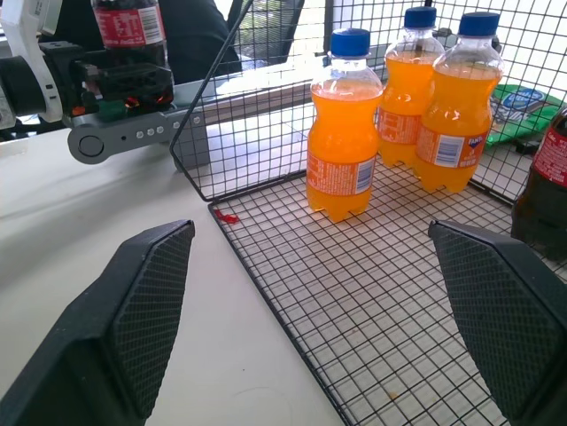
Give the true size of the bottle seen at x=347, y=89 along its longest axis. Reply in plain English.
At its longest, the bottle seen at x=347, y=89 measures roughly 16.2 centimetres.
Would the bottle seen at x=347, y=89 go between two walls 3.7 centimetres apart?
No
